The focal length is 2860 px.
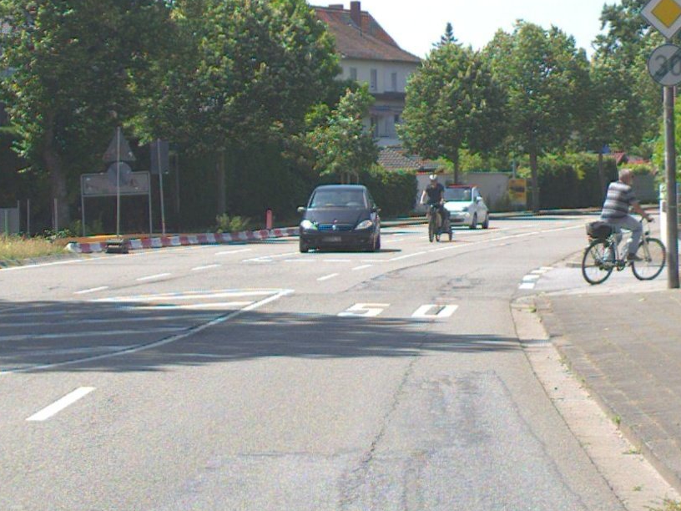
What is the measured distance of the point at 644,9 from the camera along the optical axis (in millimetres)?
39721

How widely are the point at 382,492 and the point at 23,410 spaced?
5740 mm

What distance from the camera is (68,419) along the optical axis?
739 inches

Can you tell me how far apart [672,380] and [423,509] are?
814 centimetres

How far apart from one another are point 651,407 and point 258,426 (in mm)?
2742

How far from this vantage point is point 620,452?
55.1 ft

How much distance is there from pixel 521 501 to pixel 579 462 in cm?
225

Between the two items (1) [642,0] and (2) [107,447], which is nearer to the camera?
(2) [107,447]

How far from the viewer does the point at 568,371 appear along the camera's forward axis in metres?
24.5

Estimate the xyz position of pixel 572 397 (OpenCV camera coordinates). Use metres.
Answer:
(1.70, 1.03, 20.97)

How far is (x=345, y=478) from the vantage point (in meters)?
15.0

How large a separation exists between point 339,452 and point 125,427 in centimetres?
225

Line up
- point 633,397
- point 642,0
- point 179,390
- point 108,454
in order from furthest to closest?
point 642,0 → point 179,390 → point 633,397 → point 108,454

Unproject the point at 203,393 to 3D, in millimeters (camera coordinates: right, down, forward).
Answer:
(-1016, 1015, 21162)

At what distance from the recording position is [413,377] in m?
23.3

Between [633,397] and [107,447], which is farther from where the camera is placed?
[633,397]

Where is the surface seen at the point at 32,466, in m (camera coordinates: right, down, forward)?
(-1.67, 1.14, 15.55)

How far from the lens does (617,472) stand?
1550 centimetres

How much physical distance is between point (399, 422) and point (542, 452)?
7.55 feet

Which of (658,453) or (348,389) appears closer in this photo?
(658,453)

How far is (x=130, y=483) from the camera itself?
14.6 metres

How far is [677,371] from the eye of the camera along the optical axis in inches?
874

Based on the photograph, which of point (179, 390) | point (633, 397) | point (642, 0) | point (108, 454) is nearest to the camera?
point (108, 454)
